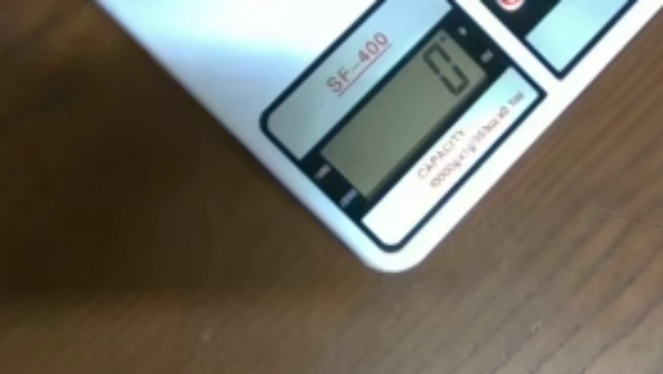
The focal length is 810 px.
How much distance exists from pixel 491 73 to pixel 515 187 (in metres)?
0.037

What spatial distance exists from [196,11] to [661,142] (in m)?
0.148

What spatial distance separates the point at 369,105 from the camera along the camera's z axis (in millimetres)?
232

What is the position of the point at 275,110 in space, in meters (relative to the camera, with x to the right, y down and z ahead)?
(-0.015, -0.022, 0.231)

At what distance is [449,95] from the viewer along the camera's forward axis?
0.767 feet

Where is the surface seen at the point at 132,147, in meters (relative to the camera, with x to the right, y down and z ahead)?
(-0.061, -0.012, 0.253)

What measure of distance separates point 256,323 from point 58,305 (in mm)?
59

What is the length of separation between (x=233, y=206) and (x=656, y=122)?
136mm

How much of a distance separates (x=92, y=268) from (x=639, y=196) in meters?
0.169

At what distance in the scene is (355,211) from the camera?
0.230 m

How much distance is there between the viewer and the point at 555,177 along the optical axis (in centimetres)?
24.7

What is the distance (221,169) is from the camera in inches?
9.89

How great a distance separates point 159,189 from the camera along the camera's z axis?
251mm

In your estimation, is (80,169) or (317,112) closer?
(317,112)

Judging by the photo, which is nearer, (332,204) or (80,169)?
(332,204)

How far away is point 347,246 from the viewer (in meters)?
0.232

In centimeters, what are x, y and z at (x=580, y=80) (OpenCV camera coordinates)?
(7.5, -3.2, 23.7)

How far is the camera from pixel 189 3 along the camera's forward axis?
0.233 metres

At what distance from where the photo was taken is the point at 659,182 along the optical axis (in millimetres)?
246

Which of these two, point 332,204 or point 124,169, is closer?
point 332,204

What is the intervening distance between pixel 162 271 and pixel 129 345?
0.024 m
